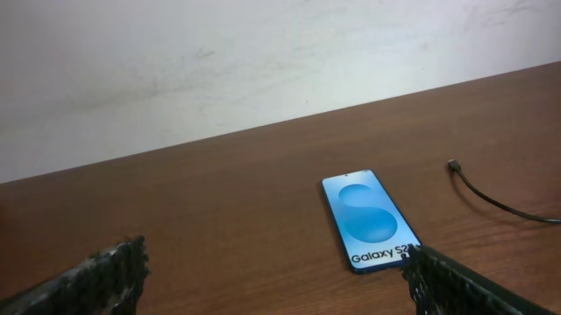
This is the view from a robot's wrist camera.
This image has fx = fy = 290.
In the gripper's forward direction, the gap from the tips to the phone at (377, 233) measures 16.9 cm.
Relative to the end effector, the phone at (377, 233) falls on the right.
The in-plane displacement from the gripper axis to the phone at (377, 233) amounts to 10.4 cm right and 13.6 cm down.
